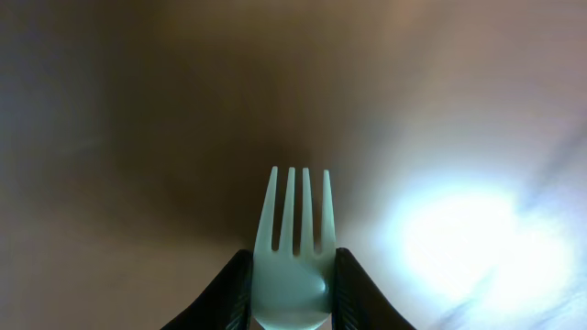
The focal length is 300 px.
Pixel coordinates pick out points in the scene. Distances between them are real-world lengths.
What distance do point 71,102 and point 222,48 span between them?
0.062m

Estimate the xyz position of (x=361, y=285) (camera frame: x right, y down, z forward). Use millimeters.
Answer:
(17, 30, 72)

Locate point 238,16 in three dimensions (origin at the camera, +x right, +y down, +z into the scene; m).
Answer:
(-0.017, -0.046, 0.093)

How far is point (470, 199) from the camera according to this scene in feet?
0.320

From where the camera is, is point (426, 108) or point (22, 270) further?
point (22, 270)

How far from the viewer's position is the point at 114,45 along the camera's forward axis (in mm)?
101

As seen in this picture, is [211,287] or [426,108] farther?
[426,108]

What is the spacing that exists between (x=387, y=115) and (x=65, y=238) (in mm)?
139

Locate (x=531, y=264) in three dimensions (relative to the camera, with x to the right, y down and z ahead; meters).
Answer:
(0.082, 0.034, 0.101)

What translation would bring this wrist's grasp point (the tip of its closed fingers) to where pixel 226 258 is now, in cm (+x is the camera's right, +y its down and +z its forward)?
(-2.5, 0.2, 2.2)

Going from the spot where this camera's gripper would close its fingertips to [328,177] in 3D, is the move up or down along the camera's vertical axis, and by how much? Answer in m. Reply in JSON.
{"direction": "up", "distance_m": 0.030}

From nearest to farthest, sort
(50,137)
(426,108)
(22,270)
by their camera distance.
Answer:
1. (426,108)
2. (50,137)
3. (22,270)

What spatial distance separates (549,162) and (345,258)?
70 mm

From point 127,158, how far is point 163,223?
1.12 inches

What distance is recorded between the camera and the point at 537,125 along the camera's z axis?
0.089 m

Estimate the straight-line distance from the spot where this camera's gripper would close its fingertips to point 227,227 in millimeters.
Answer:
32

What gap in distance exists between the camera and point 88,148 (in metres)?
0.112

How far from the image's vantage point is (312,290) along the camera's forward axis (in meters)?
0.086

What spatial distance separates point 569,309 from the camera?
103mm

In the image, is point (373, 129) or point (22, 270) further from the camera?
point (22, 270)

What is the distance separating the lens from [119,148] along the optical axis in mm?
111

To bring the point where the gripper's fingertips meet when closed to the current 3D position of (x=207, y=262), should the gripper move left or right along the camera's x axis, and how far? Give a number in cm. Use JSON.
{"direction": "left", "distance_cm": 3.3}

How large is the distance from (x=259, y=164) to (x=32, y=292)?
0.127 m

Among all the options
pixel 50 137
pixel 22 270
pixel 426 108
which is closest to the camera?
pixel 426 108

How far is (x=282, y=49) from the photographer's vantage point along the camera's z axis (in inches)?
3.69

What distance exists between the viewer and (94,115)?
0.108 metres

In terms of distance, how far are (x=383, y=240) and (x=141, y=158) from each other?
9.3 cm
